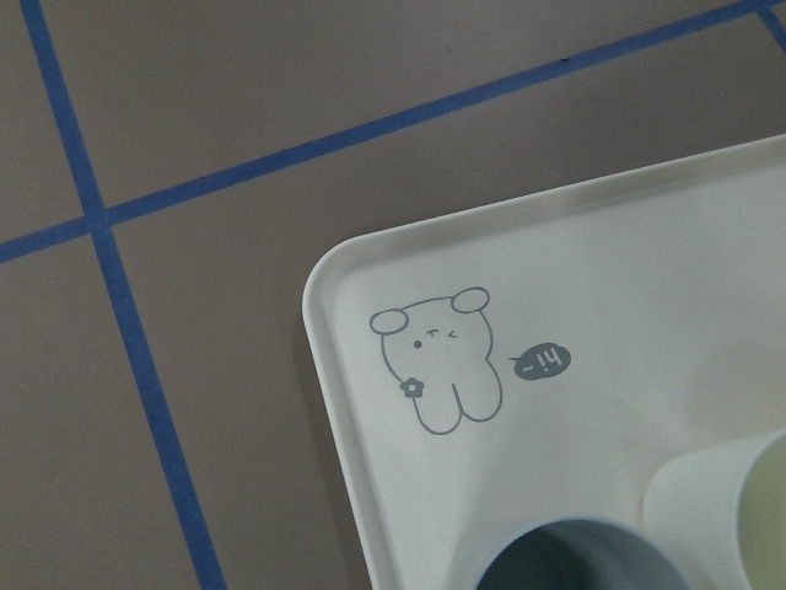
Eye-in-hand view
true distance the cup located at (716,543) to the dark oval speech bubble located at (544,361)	10.0 cm.
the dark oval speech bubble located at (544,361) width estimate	1.6 cm.
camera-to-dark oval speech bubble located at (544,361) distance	27.5 cm.
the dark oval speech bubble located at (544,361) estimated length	2.8 cm.
